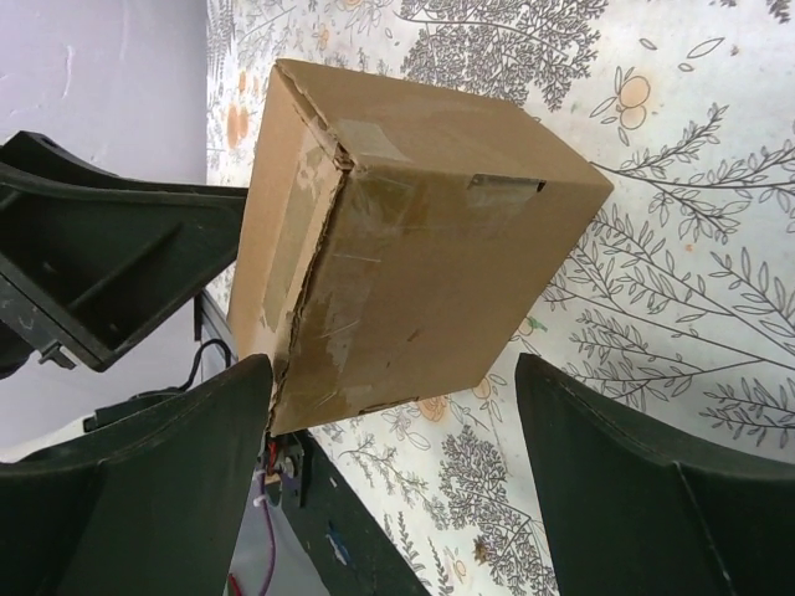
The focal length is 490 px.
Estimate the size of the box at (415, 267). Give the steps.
Real size ≈ 12.0 cm
Edges: (390, 404), (448, 89)
Size in the image = √((448 − 390)² + (404 − 89)²) = 320 px
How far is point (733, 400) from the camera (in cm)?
13.9
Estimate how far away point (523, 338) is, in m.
0.204
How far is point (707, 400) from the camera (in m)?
0.145
